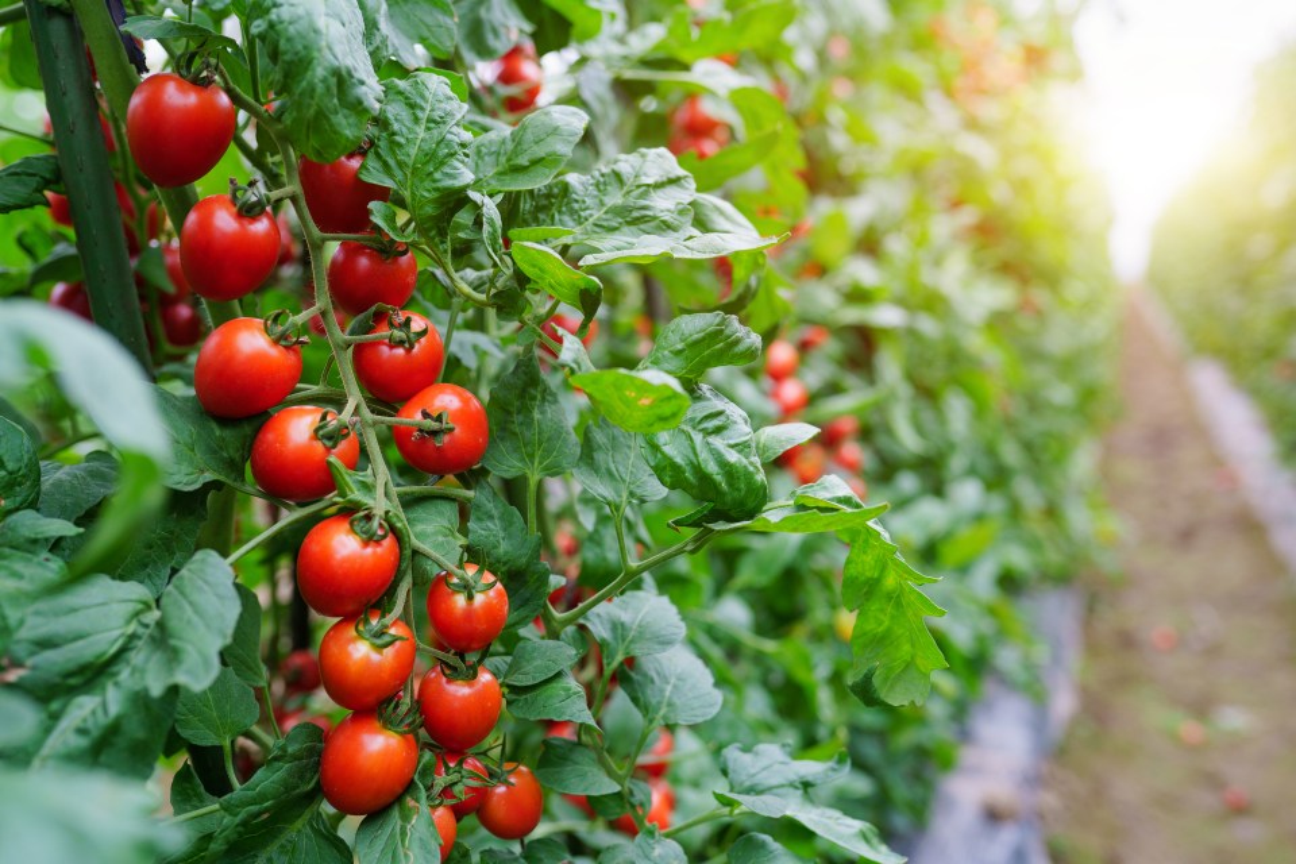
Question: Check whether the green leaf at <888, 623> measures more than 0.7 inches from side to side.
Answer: yes

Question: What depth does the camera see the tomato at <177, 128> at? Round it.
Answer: Estimated at 13 inches.

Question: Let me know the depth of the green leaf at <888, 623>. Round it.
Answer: Depth: 15 inches.

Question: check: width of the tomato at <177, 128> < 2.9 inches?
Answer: yes

